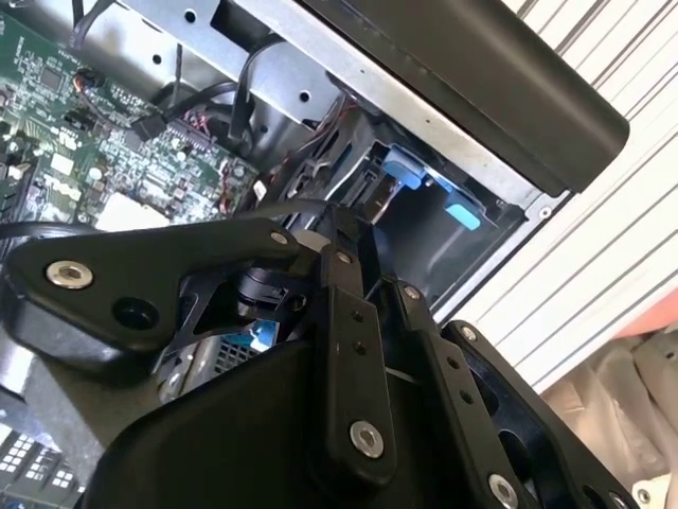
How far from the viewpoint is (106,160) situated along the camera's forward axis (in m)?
0.297

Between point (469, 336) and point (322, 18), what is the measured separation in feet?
0.344

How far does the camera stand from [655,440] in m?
0.541

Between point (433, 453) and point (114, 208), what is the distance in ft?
0.997

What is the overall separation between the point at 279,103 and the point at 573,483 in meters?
0.191

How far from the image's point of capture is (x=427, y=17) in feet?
0.421

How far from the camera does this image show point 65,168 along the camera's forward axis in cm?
29.8

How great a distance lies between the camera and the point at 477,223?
0.569ft

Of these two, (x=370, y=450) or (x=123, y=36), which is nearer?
(x=370, y=450)

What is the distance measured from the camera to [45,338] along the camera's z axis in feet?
0.209

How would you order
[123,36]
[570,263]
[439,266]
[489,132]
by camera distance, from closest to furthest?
[489,132]
[439,266]
[123,36]
[570,263]

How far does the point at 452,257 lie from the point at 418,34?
0.111m

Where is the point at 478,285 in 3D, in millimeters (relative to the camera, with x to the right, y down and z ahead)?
(61, 14, 183)

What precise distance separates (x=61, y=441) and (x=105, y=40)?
0.288m

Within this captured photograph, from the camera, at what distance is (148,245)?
0.274 feet

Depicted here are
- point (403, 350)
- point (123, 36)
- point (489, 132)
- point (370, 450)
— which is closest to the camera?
point (370, 450)

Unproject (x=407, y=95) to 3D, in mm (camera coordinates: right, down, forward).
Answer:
(24, -53, 141)

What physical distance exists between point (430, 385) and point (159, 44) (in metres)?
0.285

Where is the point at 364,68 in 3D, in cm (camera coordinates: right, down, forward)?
(0.9, -6.0, 13.6)

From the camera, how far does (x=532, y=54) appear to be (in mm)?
138

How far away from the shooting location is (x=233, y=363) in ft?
0.872

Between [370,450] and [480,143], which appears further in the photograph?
[480,143]
